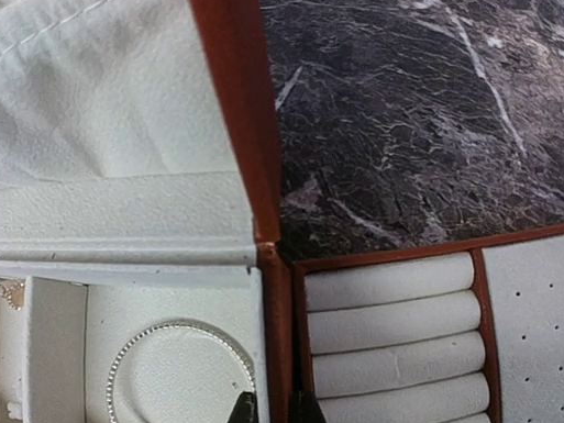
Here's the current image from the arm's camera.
Q: how far apart pixel 120,117 and pixel 537,165
Answer in centimeters. Tell me briefly.
A: It's about 15.8 centimetres.
Q: Depth order question: does pixel 120,117 come after pixel 537,165 going away from the camera?
A: no
Q: ok so pixel 101,115 and pixel 457,329, which one is further away from the camera in this shot
Tell me briefly.
A: That would be pixel 457,329.
Q: Depth reading at pixel 411,234, in centimeters? Tell me briefly.
A: Its depth is about 13.6 centimetres.
